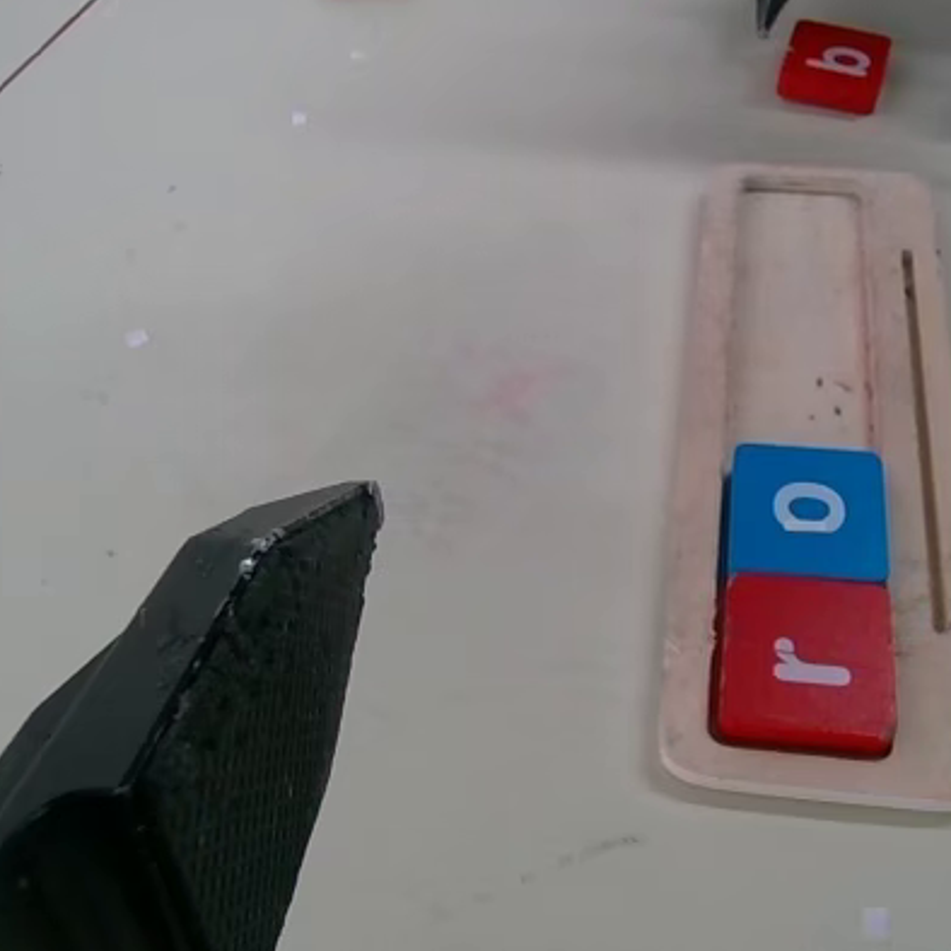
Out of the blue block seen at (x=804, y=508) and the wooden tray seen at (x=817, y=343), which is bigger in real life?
the wooden tray
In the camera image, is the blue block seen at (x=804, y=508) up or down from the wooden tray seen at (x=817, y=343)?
down
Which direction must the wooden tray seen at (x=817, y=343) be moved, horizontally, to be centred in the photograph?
left
